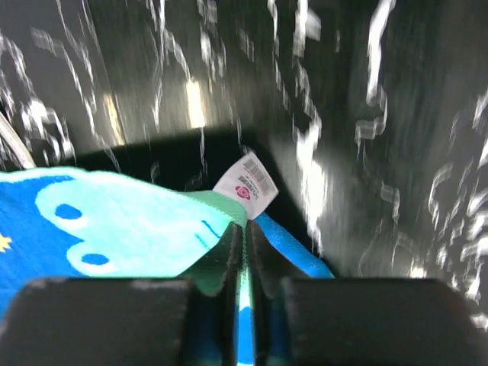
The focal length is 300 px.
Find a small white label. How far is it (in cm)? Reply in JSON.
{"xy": [246, 183], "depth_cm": 18.0}
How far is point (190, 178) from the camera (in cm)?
21.3
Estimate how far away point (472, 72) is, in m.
0.152
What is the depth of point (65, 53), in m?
0.186
